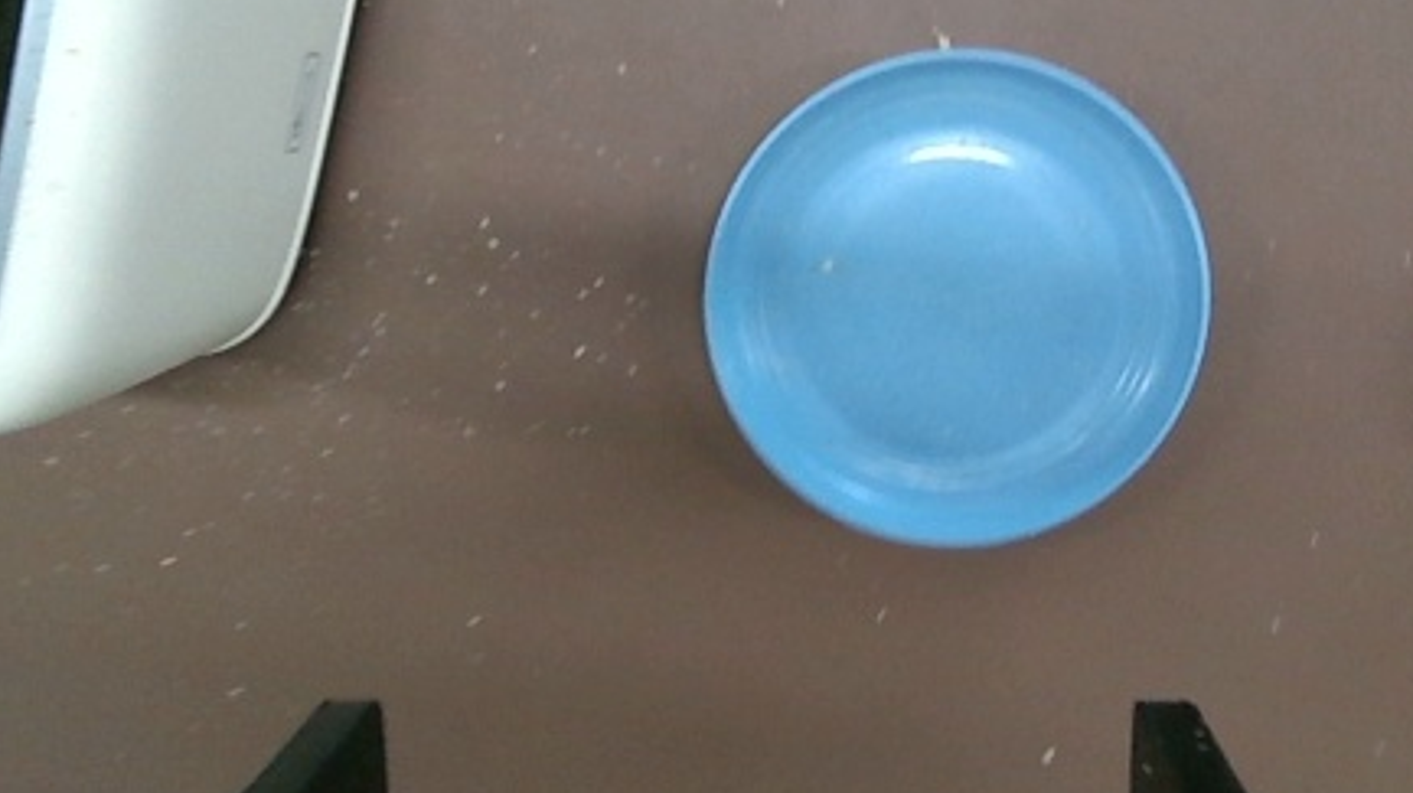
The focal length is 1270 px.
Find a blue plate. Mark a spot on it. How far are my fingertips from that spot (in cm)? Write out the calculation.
Where the fingertips would meet: pixel (764, 727), depth ~ 16.4 cm
Blue plate: pixel (957, 292), depth ~ 51.5 cm
Ahead = object depth - fingertip depth = 51.5 - 16.4 = 35.1 cm
Right of the fingertips ~ 5.7 cm
Down from the fingertips ~ -4.5 cm
Distance = sqrt(ahead**2 + right**2 + down**2) = sqrt(35.1**2 + 5.7**2 + (-4.5)**2) = 35.8 cm
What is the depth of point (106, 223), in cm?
35.7
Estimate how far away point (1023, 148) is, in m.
0.504
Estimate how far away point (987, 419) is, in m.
0.523
